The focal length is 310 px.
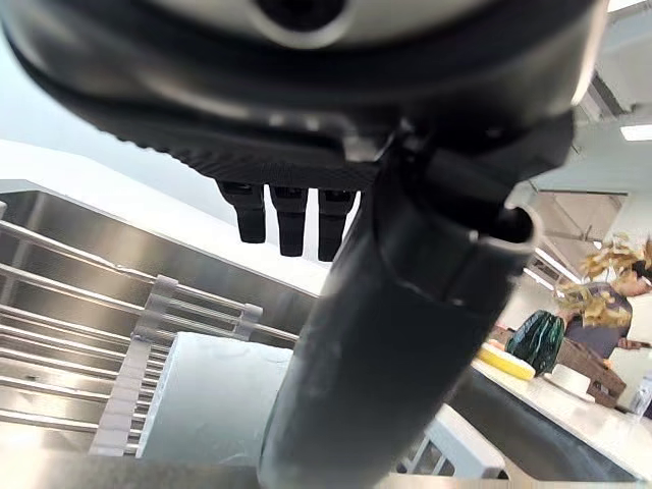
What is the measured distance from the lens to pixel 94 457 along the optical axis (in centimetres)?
7.0

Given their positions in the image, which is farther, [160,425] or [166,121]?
[160,425]

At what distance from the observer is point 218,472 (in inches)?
2.95

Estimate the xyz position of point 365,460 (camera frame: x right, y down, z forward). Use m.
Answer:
(0.006, 0.049, 0.073)

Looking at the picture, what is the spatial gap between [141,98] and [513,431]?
0.617 metres

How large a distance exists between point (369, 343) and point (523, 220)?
3.9 cm

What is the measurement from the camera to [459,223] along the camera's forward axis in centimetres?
5.6

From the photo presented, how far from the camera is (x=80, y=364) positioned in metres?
0.243

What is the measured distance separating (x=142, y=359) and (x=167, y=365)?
115 mm

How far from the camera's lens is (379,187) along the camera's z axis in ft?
0.197

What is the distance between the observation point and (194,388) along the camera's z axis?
0.396ft

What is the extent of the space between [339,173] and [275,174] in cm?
1.8

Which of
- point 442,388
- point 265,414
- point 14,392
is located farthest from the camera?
point 14,392

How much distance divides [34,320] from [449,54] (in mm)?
340

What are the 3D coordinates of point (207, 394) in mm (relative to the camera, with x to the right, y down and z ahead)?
(-52, 54, 120)

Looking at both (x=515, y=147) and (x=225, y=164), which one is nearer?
(x=515, y=147)

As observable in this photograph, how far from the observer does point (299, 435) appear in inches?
2.87

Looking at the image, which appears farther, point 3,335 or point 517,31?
point 3,335

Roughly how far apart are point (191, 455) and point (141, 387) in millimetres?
108

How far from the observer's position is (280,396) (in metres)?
0.077

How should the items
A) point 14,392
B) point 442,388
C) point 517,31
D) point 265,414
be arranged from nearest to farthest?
point 517,31, point 442,388, point 265,414, point 14,392

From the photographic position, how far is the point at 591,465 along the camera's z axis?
0.392 metres

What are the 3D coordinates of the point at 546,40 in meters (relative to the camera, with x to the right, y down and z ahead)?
(0.028, -0.029, 0.041)
